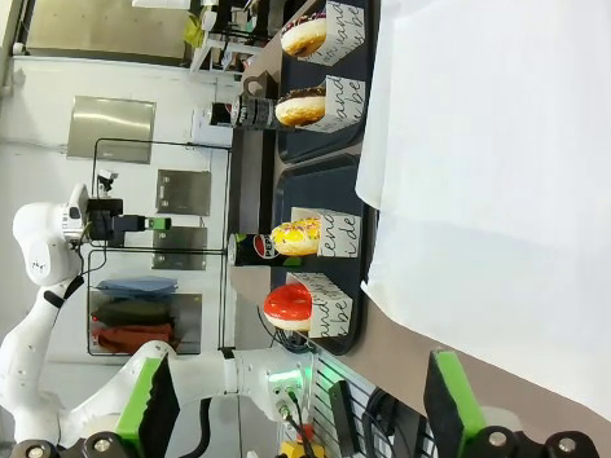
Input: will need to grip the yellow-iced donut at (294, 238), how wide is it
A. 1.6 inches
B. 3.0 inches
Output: A
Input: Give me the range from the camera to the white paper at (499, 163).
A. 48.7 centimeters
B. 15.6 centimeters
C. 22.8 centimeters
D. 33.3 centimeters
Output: D
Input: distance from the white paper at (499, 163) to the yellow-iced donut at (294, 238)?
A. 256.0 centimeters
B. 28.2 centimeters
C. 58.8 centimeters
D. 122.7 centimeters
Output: B
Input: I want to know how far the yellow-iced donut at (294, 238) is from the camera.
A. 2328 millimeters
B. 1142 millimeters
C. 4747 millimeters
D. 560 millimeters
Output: D
